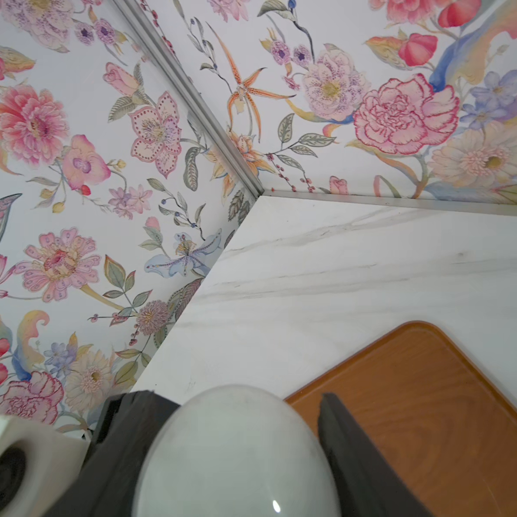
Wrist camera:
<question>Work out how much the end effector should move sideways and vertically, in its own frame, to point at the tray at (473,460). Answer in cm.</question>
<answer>Right 25.0 cm; down 23.7 cm</answer>
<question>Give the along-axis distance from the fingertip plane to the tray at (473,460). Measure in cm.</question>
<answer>12.3 cm</answer>
